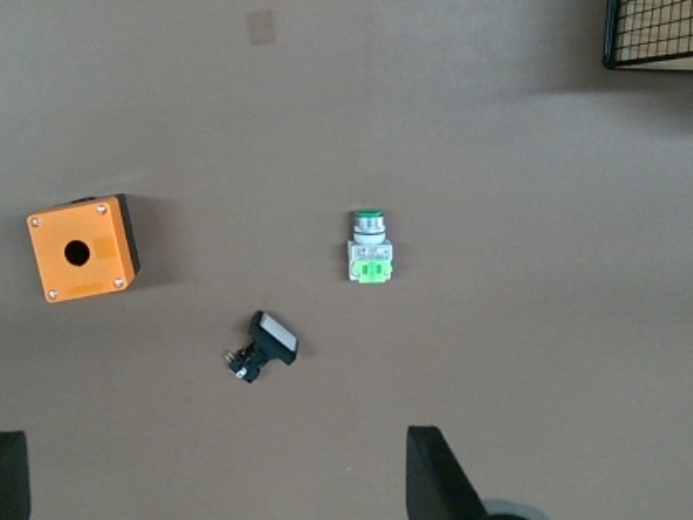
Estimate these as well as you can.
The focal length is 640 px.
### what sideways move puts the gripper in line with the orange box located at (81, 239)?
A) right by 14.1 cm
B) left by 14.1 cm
B)

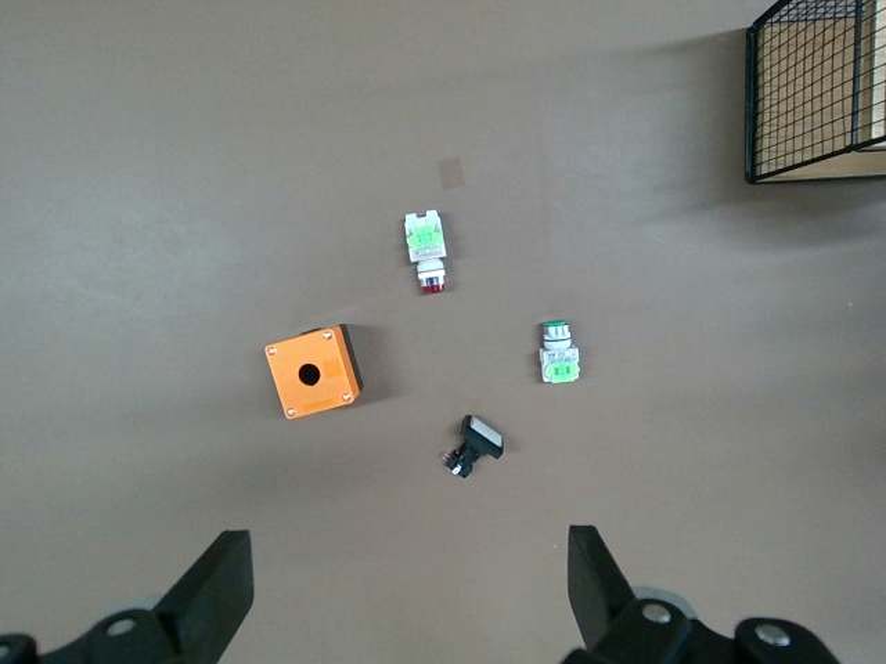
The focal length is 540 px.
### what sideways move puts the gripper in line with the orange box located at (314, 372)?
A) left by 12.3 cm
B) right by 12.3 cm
A)

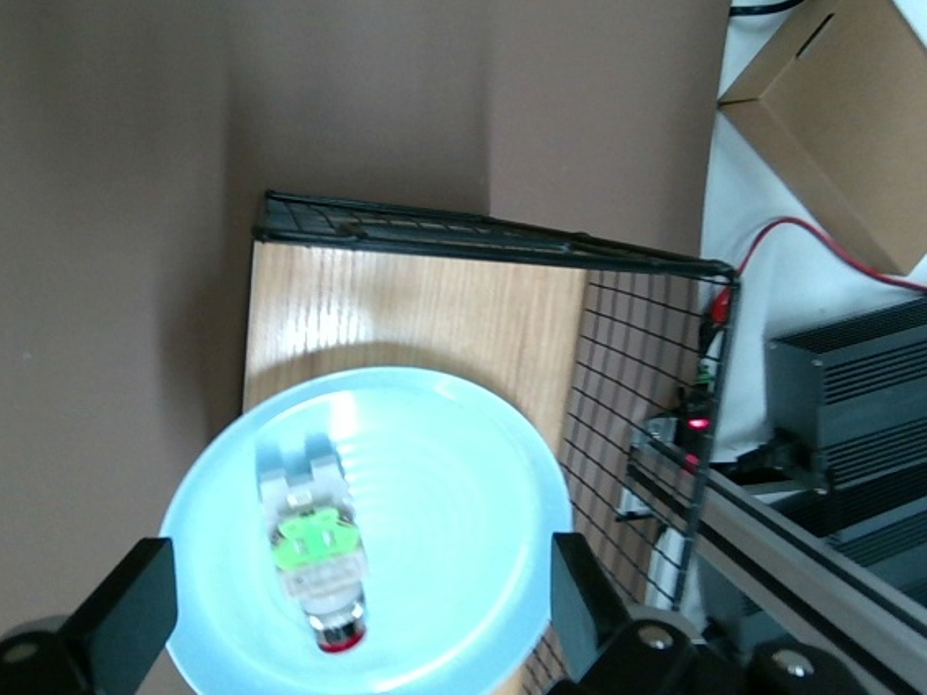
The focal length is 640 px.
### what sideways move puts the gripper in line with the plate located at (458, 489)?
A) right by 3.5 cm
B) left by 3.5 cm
A)

